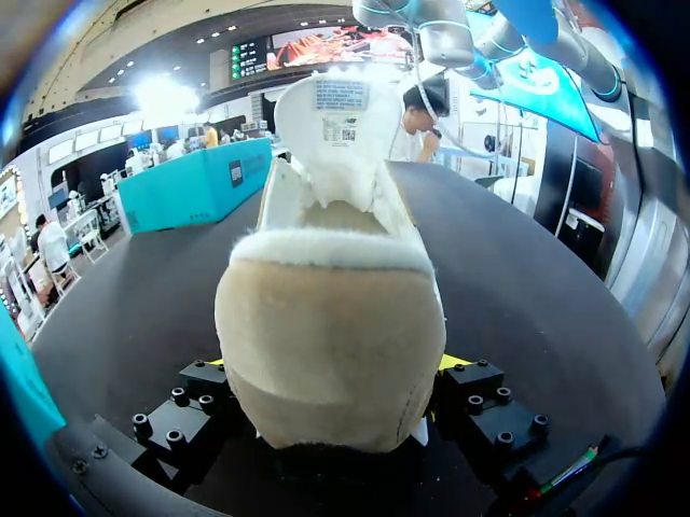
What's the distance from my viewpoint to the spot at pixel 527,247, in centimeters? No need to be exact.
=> 27 centimeters.
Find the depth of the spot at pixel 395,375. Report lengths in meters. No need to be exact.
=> 0.05 meters.
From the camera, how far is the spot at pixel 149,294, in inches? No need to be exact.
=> 8 inches.
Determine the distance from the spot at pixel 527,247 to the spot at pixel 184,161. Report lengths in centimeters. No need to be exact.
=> 58 centimeters.
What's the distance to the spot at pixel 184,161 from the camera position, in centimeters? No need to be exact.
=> 30 centimeters.
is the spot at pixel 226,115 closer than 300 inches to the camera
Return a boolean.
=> True
